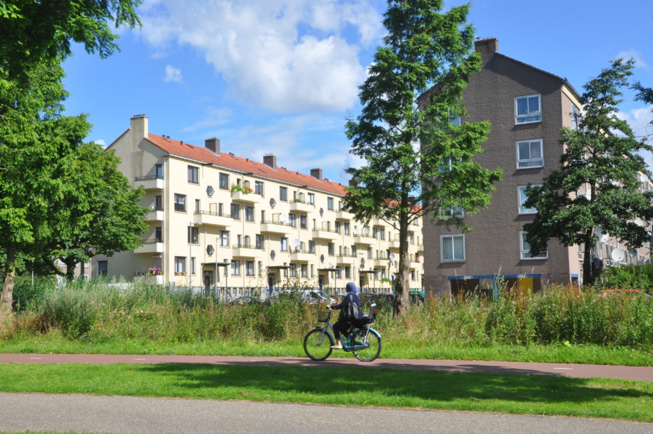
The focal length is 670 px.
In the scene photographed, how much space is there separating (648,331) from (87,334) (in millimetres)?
14323

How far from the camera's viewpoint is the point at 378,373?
11.8 meters

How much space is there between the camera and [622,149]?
3116 cm

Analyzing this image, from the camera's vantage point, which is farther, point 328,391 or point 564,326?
point 564,326

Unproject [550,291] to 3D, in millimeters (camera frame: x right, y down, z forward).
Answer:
(5701, 1897, 17156)

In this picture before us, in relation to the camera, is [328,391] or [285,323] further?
[285,323]

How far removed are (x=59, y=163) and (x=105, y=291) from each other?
722 cm

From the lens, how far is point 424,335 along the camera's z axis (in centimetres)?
1680

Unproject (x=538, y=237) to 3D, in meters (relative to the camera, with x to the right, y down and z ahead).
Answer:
(10.13, 0.95, 32.22)

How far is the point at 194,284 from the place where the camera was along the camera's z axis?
194ft

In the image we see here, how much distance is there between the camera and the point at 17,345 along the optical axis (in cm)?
1852

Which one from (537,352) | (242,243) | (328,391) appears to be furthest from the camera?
(242,243)

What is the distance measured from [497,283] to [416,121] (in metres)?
8.22

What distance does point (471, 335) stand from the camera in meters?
16.6

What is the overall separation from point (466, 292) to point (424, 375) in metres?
6.84

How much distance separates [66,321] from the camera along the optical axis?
65.1ft

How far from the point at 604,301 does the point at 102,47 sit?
41.3ft

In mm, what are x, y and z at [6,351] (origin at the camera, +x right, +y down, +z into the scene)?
(-8241, 3472, 17406)

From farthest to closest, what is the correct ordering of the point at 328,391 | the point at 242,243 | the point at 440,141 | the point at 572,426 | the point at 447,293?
1. the point at 242,243
2. the point at 440,141
3. the point at 447,293
4. the point at 328,391
5. the point at 572,426

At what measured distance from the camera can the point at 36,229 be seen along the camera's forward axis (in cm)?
2519

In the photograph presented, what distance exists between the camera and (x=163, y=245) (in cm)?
5719

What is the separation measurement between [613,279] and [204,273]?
38225 mm

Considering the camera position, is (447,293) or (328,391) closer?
(328,391)
